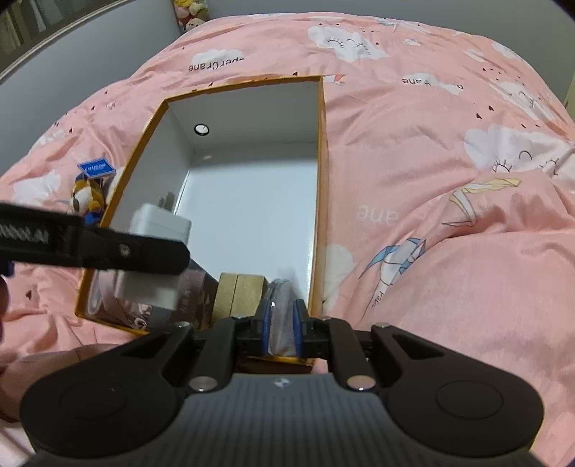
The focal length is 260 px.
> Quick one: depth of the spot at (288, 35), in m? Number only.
0.609
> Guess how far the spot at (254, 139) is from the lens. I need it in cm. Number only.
38.4
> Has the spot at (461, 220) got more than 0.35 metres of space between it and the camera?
Nope.
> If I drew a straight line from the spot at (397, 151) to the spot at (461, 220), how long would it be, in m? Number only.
0.154
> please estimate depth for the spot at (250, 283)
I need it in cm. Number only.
23.4
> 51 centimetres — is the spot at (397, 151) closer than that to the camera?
Yep.
